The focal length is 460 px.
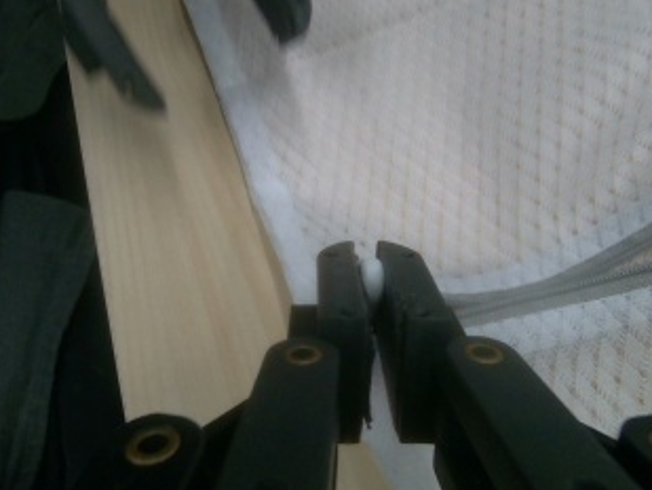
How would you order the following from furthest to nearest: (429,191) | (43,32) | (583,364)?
1. (43,32)
2. (429,191)
3. (583,364)

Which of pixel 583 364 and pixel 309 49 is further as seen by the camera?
pixel 309 49

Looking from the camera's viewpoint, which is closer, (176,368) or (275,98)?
(176,368)

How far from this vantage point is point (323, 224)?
0.515ft

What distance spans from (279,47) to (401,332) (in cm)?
14.0

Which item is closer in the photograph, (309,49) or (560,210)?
(560,210)

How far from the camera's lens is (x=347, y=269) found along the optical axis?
9.1cm

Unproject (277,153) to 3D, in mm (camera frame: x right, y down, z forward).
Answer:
(-17, -33, 166)

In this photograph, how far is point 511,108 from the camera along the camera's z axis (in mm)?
159

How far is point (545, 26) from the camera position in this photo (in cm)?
16.4

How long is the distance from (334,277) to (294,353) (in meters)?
0.022

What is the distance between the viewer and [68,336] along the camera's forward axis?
201 millimetres

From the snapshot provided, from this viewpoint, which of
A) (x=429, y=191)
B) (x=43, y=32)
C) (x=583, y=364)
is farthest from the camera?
(x=43, y=32)

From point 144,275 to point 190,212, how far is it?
0.027 metres

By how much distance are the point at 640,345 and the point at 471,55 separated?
0.110m

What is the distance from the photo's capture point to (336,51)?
0.174 meters

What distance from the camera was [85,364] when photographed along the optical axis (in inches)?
7.98

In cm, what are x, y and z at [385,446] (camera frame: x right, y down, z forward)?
(1.5, 5.0, 11.5)

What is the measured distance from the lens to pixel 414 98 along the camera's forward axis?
165 millimetres

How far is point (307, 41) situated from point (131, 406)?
145mm

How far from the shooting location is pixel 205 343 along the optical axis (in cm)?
15.0

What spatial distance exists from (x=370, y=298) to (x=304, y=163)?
85 mm

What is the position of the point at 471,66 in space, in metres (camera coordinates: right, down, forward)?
(0.052, -0.064, 0.165)
